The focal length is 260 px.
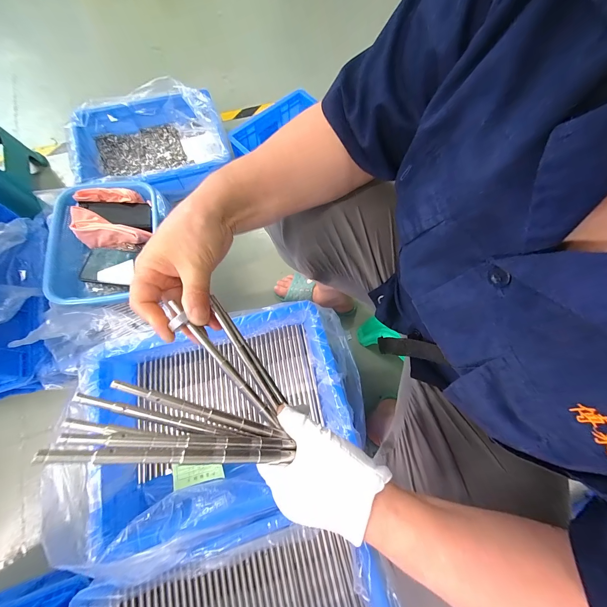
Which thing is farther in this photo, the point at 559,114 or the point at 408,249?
the point at 408,249

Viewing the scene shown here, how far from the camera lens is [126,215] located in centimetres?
58.6

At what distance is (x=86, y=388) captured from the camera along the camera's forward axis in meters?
0.43

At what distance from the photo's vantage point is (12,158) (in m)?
0.78

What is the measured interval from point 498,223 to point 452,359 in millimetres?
120

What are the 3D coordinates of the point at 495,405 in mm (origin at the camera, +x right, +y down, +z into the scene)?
(140, 74, 187)

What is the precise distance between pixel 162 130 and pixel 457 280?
103.1 centimetres

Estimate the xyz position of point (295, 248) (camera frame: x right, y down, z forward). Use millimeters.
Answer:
(-12, -79, 369)

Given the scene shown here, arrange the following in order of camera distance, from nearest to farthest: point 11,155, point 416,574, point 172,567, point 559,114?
point 559,114 → point 416,574 → point 172,567 → point 11,155

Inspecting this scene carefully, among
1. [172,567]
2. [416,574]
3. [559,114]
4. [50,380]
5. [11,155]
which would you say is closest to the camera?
[559,114]

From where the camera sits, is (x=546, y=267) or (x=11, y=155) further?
(x=11, y=155)

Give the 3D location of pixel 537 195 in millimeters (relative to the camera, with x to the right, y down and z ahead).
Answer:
(133, -61, 145)

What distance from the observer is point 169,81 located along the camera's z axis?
77.5cm

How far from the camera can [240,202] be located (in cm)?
23.8

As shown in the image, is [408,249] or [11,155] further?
[11,155]

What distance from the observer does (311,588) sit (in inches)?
15.81

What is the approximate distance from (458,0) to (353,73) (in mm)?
105

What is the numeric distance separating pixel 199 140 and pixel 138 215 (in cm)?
39.0

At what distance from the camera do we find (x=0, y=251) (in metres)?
0.51

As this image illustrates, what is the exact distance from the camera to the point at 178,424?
7.50 inches

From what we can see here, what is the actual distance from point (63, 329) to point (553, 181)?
0.73 metres

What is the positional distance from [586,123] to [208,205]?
0.772ft

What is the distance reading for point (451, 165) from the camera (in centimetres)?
18.4
